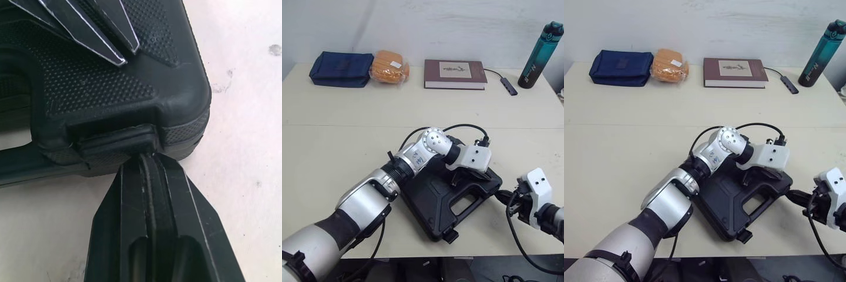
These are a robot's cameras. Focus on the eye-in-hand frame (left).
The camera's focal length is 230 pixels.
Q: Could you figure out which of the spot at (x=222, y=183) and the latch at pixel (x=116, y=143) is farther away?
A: The spot at (x=222, y=183)
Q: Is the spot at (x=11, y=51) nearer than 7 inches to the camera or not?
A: Yes
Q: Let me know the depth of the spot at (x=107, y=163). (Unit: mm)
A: Approximately 95 millimetres
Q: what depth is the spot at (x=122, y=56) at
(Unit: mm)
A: Approximately 79 millimetres
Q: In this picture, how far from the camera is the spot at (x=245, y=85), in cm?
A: Approximately 13.2 centimetres
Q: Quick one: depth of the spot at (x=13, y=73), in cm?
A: Approximately 9.9 centimetres
